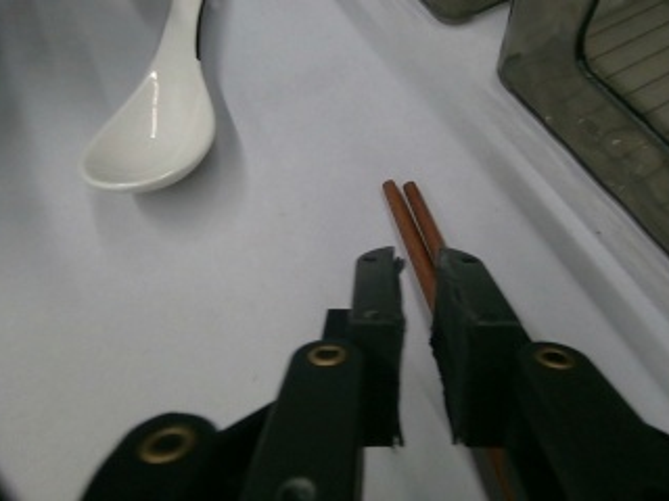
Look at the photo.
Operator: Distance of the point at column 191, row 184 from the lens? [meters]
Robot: roughly 0.169 meters
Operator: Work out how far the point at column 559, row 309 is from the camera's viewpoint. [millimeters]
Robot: roughly 131 millimeters
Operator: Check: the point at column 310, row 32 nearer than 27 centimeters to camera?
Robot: yes
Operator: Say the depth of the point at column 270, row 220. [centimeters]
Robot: roughly 15.8 centimeters
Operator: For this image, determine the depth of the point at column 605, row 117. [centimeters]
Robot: roughly 12.9 centimeters
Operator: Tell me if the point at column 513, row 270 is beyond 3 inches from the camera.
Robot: yes
